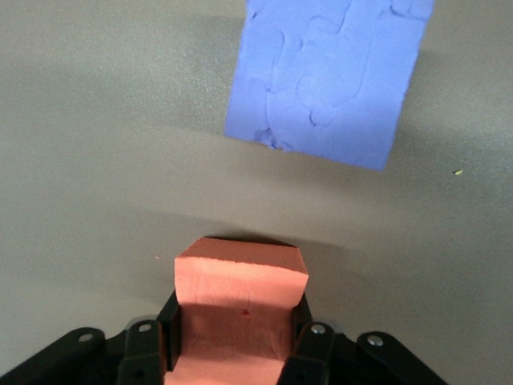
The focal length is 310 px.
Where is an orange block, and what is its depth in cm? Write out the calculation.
Location: (239, 289)
Opposite edges: (182, 311), (290, 319)
Size in pixels = sqrt((290 - 182)**2 + (319 - 311)**2) = 108 px
Real size ~ 4.6 cm
Depth = focal length * real size / size in pixels = 310 * 4.6 / 108 = 13.2 cm
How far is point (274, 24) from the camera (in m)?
0.106
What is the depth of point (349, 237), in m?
0.179
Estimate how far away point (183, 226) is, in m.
0.192
